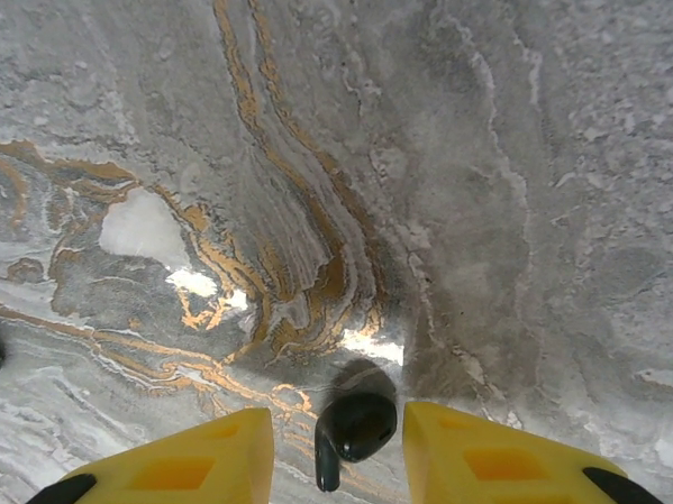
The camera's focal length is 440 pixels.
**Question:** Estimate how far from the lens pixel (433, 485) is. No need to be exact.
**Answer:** ~3 inches

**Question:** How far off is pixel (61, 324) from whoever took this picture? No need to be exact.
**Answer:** ~4 inches

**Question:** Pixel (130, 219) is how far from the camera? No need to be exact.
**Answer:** ~4 inches

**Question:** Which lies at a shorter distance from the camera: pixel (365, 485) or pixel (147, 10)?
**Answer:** Pixel (147, 10)

